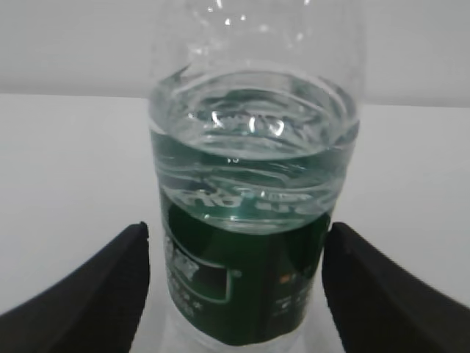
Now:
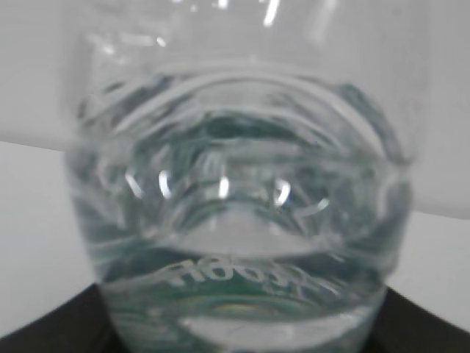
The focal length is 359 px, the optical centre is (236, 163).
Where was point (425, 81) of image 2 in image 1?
out of view
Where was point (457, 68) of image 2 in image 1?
out of view
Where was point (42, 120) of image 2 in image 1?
out of view
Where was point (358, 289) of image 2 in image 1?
on the gripper
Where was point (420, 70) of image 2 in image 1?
out of view
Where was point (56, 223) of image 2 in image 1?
out of view
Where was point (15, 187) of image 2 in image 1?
out of view
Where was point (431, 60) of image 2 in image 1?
out of view
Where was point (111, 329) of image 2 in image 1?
on the gripper
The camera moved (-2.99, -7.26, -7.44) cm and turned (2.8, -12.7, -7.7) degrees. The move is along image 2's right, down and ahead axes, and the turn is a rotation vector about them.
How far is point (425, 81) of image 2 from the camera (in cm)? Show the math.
Match in image 1: out of view, so can't triangulate
Estimated depth ≈ 32.8 cm
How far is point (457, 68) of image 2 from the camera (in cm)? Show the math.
Match in image 1: out of view, so can't triangulate
Estimated depth ≈ 31.4 cm
